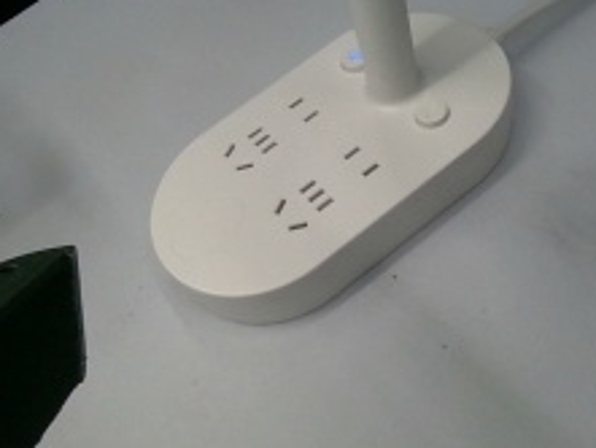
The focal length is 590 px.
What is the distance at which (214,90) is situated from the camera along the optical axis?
0.346 metres

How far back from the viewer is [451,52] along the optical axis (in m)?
0.268

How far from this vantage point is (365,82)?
25.9 centimetres

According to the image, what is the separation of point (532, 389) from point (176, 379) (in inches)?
5.66

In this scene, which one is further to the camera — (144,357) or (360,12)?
(144,357)

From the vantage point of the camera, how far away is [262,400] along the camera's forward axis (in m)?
0.238

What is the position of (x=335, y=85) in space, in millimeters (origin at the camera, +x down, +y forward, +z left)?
(-66, 277, -18)

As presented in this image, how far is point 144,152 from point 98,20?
0.492ft

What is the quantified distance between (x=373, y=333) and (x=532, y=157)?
0.107 meters

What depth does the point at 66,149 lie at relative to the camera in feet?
1.168

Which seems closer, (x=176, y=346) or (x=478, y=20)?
(x=176, y=346)

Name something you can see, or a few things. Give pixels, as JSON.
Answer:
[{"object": "small lit button", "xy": [351, 60]}]

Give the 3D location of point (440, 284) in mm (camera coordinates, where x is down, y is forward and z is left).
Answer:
(25, 242, -59)

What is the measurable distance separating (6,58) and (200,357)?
305 mm

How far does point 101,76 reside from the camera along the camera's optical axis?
15.18 inches

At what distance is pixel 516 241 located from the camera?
0.794ft

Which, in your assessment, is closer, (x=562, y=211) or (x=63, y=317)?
(x=63, y=317)

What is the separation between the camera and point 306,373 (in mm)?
238
